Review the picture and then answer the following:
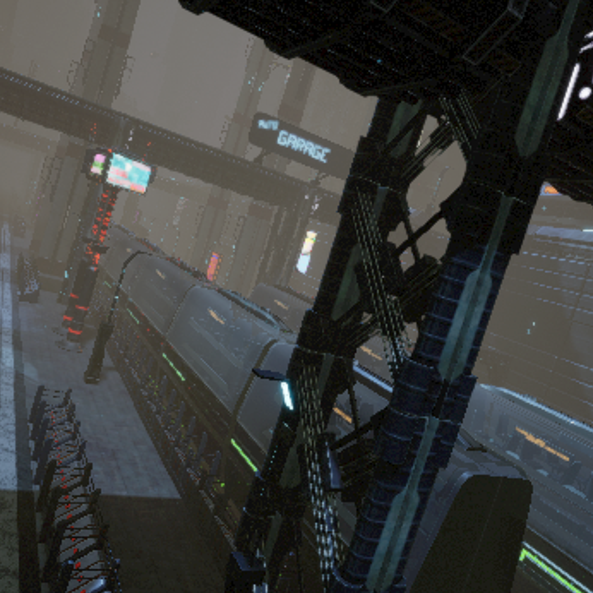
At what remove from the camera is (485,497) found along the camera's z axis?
1040 cm

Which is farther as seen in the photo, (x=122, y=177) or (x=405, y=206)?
(x=122, y=177)

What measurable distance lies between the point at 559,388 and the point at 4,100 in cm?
3643

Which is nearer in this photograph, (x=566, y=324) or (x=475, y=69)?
(x=475, y=69)

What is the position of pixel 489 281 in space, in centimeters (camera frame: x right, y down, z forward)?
(246, -21, 718)

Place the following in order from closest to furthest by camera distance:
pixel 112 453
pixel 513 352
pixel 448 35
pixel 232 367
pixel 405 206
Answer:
pixel 448 35 < pixel 405 206 < pixel 112 453 < pixel 232 367 < pixel 513 352

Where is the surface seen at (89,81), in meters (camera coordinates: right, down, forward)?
(-15.43, -16.13, 39.59)

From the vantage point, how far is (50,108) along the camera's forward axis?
98.1 feet

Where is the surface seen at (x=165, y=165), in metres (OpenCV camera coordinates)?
(-8.43, -8.48, 34.45)

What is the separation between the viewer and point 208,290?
79.3 feet

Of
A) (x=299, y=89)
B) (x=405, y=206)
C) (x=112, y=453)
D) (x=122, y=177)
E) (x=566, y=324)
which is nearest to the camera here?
(x=405, y=206)

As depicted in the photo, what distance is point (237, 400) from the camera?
17.1 metres

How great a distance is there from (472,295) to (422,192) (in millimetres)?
64187

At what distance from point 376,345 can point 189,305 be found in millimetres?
28707

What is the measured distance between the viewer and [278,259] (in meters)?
39.5

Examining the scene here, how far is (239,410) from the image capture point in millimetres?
16803

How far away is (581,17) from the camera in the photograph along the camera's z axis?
6.92m

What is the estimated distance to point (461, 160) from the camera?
70320 mm

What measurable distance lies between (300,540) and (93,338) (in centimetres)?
2144

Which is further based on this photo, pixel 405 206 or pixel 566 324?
pixel 566 324

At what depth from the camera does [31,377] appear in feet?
66.8

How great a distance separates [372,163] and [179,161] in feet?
90.4

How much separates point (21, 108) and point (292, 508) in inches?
1142
